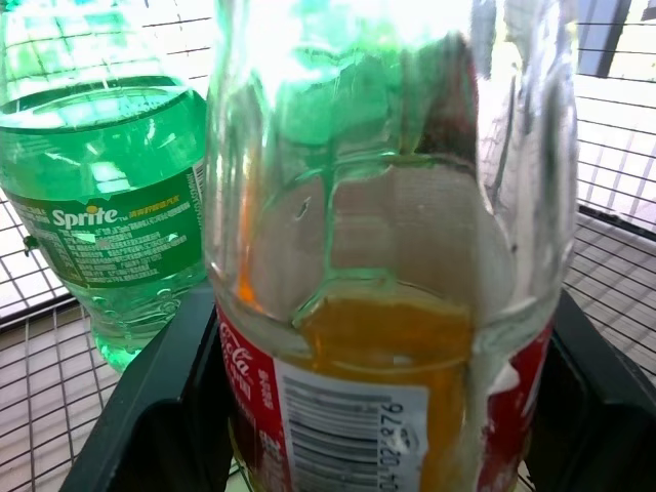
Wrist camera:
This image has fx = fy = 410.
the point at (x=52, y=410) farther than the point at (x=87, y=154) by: 8 cm
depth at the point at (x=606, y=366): 6 cm
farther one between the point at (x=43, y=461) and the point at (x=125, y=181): The point at (x=43, y=461)
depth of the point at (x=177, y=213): 11 cm
